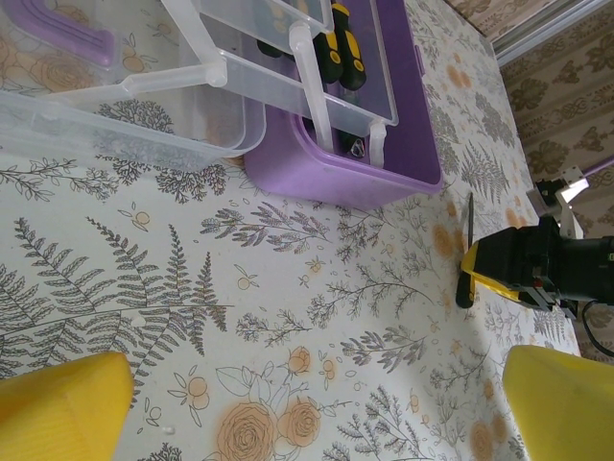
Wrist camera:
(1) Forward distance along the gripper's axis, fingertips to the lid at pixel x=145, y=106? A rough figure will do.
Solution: Around 17 cm.
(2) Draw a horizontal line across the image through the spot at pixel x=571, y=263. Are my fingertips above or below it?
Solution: Below.
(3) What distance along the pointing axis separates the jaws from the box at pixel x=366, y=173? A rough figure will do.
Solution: Around 16 cm.
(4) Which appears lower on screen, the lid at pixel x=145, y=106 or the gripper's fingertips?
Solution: The gripper's fingertips.
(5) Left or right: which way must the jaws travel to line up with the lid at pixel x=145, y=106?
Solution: Left.
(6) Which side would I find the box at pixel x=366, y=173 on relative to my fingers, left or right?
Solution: Right.
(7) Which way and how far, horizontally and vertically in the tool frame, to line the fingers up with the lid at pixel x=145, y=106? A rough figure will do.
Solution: Left by 11 cm, up by 4 cm.
